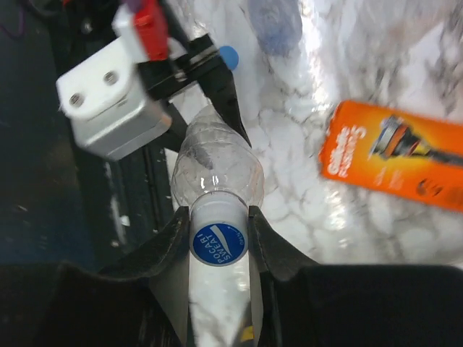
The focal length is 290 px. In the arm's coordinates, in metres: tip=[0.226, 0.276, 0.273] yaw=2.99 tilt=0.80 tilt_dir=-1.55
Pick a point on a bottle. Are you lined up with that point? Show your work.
Bottle: pixel (218, 178)
Spot straight below the gripper: (221, 212)
Gap right in the image: about -0.005 m
Gap up in the image: about 0.017 m
Image right, in the arm's axes = (cos(yaw), sin(yaw)) = (cos(2.99), sin(2.99)) = (-0.989, 0.151)
Image up, in the arm's axes = (-sin(yaw), cos(yaw)) = (-0.151, -0.989)
Move = gap right * image right + gap up * image up = -0.005 * (-0.989, 0.151) + 0.017 * (-0.151, -0.989) = (0.002, -0.018) m
Goal = tip + move = (0.226, 0.276) + (0.002, -0.018) = (0.228, 0.258) m
Distance to move = sqrt(0.002^2 + (-0.018)^2) = 0.018 m
Lined up (within 0.02 m)? 0.018 < 0.02, so yes
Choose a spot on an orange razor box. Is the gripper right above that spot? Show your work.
Orange razor box: pixel (404, 155)
Spot straight below the gripper: (221, 212)
Gap right in the image: about 0.175 m
Gap up in the image: about 0.026 m
Image right, in the arm's axes = (cos(yaw), sin(yaw)) = (cos(2.99), sin(2.99)) = (-0.989, 0.151)
Image up, in the arm's axes = (-sin(yaw), cos(yaw)) = (-0.151, -0.989)
Move = gap right * image right + gap up * image up = 0.175 * (-0.989, 0.151) + 0.026 * (-0.151, -0.989) = (-0.177, 0.001) m
Goal = tip + move = (0.226, 0.276) + (-0.177, 0.001) = (0.049, 0.277) m
Distance to move = sqrt((-0.177)^2 + 0.001^2) = 0.177 m
Lined up (within 0.02 m)? 0.177 >= 0.02, so no
